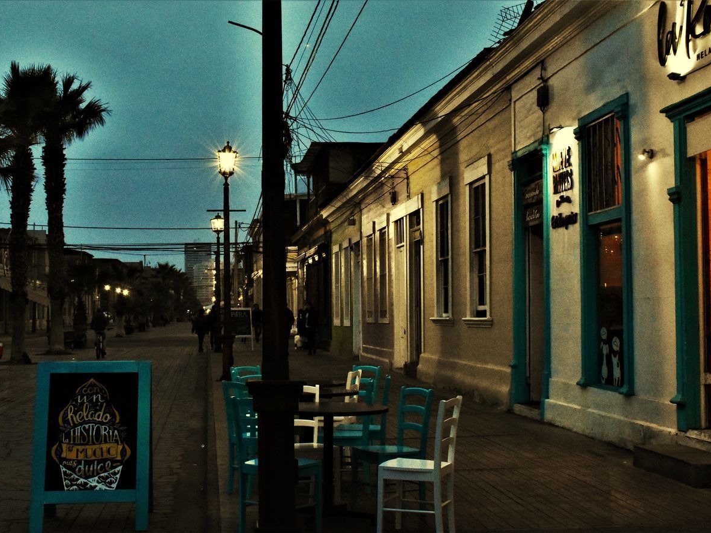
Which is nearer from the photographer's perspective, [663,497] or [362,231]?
[663,497]

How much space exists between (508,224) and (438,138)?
4.54 meters

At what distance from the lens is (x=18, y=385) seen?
2039 centimetres

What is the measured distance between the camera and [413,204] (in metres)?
20.2

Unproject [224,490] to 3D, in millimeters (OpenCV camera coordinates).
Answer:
(-1163, 1981, 8183)

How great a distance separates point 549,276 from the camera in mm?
12519

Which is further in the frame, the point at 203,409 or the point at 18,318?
the point at 18,318

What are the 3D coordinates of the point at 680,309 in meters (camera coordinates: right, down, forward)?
(3.12, 0.41, 8.89)

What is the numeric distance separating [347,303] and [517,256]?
54.4 feet

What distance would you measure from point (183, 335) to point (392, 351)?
40429 millimetres

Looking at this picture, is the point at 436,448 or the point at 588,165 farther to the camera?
the point at 588,165

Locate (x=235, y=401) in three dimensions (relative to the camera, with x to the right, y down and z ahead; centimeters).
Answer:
(-92, 104, 708)

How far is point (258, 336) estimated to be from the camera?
42.9 metres

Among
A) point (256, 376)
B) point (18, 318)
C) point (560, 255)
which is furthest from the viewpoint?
point (18, 318)

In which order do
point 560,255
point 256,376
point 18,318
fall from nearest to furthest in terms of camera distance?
1. point 256,376
2. point 560,255
3. point 18,318

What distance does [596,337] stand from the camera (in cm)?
1109

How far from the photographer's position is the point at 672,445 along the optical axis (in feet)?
28.6

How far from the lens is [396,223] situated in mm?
22489

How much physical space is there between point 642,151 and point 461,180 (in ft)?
22.7

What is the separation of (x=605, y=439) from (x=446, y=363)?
23.2ft

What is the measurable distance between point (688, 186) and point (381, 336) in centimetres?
1587

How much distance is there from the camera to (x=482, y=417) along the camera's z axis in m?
13.1

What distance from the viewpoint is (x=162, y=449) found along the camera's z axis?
36.4ft
